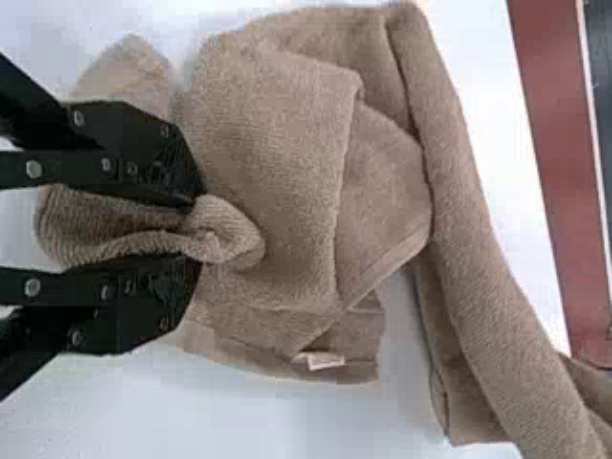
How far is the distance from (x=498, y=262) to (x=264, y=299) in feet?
0.479

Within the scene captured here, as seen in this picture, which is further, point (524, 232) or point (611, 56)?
point (611, 56)

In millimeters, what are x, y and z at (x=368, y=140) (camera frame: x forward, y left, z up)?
(235, -36, 51)

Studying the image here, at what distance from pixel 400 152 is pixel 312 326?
0.374 ft

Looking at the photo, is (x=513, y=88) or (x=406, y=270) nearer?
(x=406, y=270)

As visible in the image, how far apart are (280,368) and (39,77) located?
0.185 metres

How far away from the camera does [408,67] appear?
0.252 meters

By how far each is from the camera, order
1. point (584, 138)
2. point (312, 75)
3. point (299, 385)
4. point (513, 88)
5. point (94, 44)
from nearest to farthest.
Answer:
point (94, 44) → point (312, 75) → point (299, 385) → point (513, 88) → point (584, 138)

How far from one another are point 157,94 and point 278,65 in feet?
0.202

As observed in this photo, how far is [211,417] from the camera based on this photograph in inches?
9.22

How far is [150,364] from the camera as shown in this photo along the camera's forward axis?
0.214 meters

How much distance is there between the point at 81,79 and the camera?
0.187 m

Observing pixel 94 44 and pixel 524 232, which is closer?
pixel 94 44

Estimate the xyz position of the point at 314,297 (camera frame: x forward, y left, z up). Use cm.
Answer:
(21.7, -0.5, -3.5)

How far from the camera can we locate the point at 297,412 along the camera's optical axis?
0.877 ft

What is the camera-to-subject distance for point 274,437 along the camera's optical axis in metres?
0.258

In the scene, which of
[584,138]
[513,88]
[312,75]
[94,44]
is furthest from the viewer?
[584,138]

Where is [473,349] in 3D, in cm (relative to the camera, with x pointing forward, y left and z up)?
(25.7, -10.8, -7.7)

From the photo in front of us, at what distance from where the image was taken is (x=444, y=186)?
0.801 feet

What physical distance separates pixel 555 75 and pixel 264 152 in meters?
2.582

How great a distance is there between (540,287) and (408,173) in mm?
312

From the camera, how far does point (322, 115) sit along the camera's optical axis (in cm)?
21.5

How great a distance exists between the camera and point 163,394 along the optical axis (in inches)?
8.58
